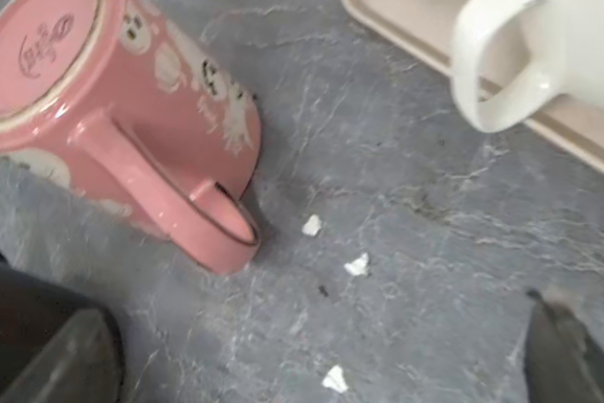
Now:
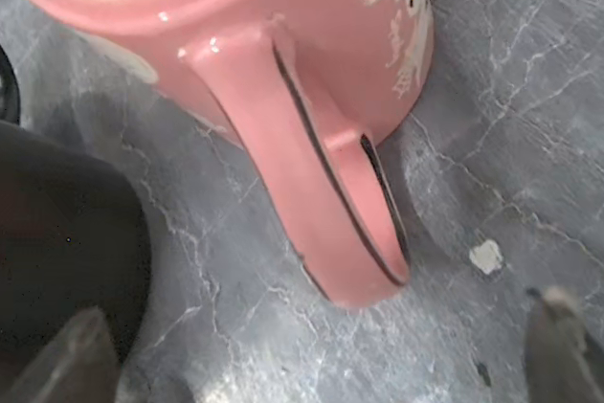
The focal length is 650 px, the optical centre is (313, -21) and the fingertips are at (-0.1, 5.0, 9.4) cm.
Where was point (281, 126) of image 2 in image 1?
[138, 170]
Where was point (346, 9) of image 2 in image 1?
[158, 97]
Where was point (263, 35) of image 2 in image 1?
[105, 114]
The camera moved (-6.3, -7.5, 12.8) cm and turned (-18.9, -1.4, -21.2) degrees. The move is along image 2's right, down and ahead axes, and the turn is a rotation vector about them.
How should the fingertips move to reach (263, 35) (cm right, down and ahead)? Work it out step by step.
Match in image 1: (105, 114)
Lens distortion: small
Corrected for the turn = (105, 114) rotated by (18.9, 1.4, 21.2) degrees = (126, -180)
Parallax in y = -180 − 35 = -215 px
Pixels from centre = -180 − (-21) = -159 px
Depth = (focal length × move down − pixels from centre × move ahead) ÷ parallax = (650 × (-7.5) − (-159) × 12.8) ÷ (-215) = (-4875 − (-2035.2)) ÷ (-215) = -2839.8 ÷ (-215) = 13.2 cm
Right of the camera = (x − centre x) × depth ÷ focal length = (263 − 313) × 13.2 ÷ 650 = -1.0 cm
Down from the camera = (y − centre y) × depth ÷ focal length = (35 − (-21)) × 13.2 ÷ 650 = 1.1 cm
Offset = (right, down, depth) − fingertips = (-1.0, 1.1, 13.2) − (-0.1, 5.0, 9.4) = (-0.9, -3.9, 3.8) cm
Between the fingers? no
